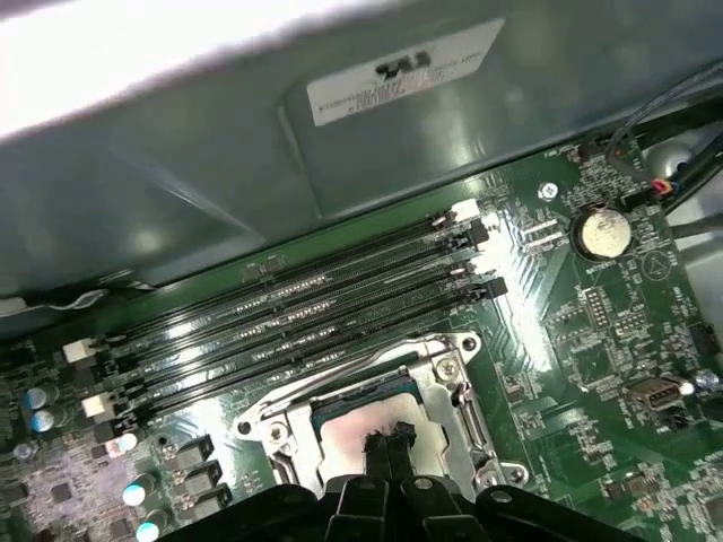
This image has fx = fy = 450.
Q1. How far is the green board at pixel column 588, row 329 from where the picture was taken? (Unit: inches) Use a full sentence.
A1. The z-distance from the camera to the green board at pixel column 588, row 329 is 7.2 in.

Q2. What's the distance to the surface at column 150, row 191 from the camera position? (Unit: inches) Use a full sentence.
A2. Relative to the camera, the surface at column 150, row 191 sits at a depth of 3.4 in.

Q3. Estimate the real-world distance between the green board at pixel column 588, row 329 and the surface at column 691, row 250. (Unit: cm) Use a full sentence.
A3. The Euclidean distance from the green board at pixel column 588, row 329 to the surface at column 691, row 250 measures 7.0 cm.

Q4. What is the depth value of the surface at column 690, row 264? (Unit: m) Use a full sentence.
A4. In this image, the depth of the surface at column 690, row 264 is roughly 0.201 m.

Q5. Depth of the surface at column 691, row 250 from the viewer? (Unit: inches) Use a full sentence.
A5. The camera sees the surface at column 691, row 250 at a depth of 8.0 in.

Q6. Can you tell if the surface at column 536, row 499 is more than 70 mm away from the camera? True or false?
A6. True

